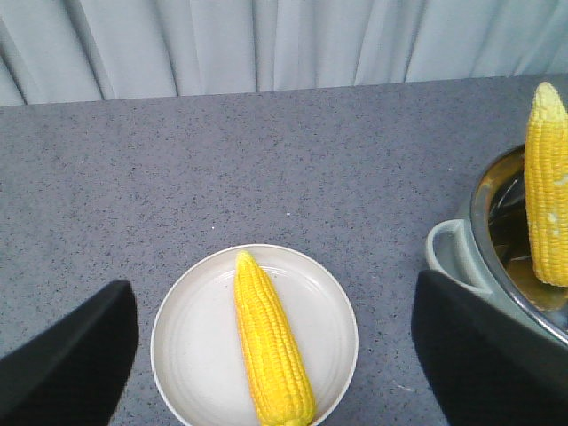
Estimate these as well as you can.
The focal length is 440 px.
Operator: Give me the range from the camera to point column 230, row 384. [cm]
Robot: 40.6
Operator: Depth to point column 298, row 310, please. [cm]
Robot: 45.1
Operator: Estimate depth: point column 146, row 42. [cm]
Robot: 63.6
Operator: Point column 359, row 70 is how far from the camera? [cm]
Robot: 69.6
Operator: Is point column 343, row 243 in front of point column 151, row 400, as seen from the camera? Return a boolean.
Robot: False
